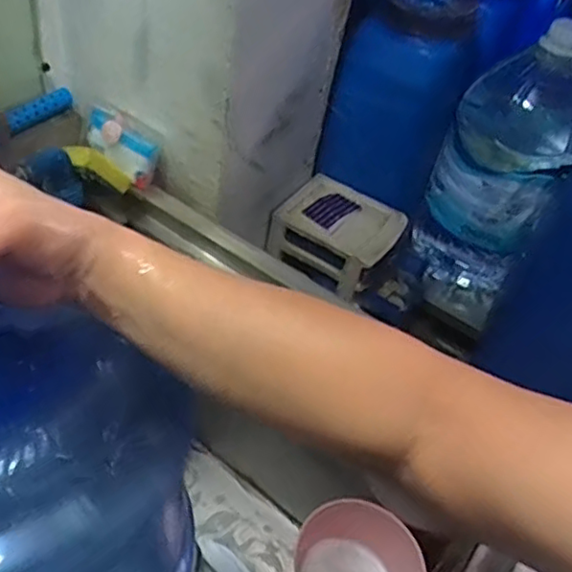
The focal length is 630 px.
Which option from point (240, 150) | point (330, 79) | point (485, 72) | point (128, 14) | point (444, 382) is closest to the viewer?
point (444, 382)

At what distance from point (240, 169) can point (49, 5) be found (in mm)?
295

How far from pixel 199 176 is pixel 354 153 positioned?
1.052ft

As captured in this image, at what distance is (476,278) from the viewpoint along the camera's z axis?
1065mm

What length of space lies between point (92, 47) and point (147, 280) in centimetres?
49.7

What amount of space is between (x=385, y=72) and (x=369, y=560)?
25.46 inches

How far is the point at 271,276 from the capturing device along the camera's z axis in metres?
0.710

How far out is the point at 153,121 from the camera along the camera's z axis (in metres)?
0.740

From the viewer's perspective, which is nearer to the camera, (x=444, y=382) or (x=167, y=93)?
(x=444, y=382)

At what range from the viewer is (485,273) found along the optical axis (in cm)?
105.4

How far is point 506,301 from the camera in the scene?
939 mm

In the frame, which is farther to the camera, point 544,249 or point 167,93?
point 544,249

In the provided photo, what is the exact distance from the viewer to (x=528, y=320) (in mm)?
934

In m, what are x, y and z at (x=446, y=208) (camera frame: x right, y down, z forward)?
(0.243, -0.120, 0.988)

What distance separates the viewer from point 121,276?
339 mm

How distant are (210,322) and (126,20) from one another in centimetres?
47.6

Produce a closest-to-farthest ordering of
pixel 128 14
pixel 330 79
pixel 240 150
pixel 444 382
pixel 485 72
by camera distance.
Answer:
pixel 444 382 < pixel 128 14 < pixel 240 150 < pixel 330 79 < pixel 485 72

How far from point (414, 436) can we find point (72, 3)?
0.629 metres

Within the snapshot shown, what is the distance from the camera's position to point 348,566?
2.661 feet

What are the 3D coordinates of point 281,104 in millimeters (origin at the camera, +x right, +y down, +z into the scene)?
(-7, -222, 772)

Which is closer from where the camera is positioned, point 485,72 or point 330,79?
point 330,79

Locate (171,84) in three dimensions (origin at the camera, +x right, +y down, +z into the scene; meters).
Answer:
(-0.128, -0.225, 0.692)

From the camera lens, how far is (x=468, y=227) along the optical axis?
979 millimetres
